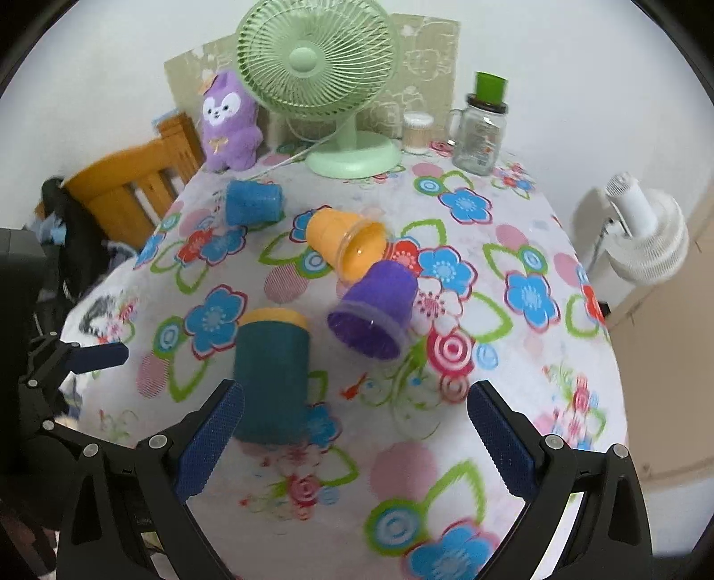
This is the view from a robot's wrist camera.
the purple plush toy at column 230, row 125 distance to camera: 39.3 centimetres
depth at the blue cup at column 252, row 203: 33.2 centimetres
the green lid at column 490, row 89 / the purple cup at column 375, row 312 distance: 40.3 centimetres
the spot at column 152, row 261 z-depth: 35.5 centimetres
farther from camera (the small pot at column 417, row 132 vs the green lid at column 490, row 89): the small pot
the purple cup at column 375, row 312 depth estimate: 19.8 centimetres
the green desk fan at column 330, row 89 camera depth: 26.4 centimetres
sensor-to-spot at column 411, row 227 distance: 34.8 centimetres
